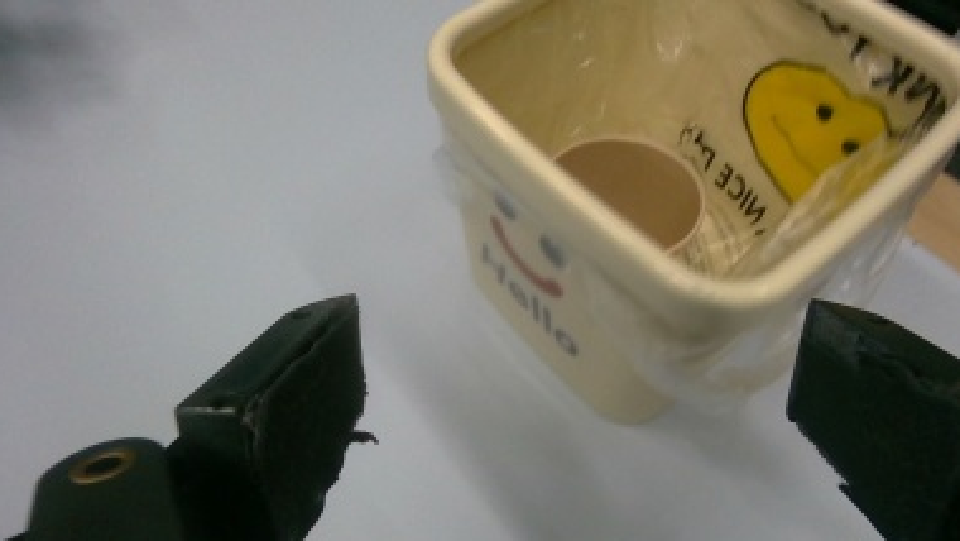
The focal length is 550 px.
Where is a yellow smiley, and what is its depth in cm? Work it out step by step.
Position in the image: (812, 122)
Edge pixels: (755, 153), (842, 88)
Apparent size = sqrt((842 - 755)**2 + (153 - 88)**2) = 109 px
True size ~ 5.4 cm
Distance from the camera = focal length * true size / apparent size = 550 * 5.4 / 109 = 27.2 cm
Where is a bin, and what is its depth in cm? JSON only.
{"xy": [557, 72], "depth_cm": 26.0}
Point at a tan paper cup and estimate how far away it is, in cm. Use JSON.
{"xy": [635, 175], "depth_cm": 27.0}
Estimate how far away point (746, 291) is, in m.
0.152
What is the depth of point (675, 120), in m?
0.312
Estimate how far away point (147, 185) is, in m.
0.344
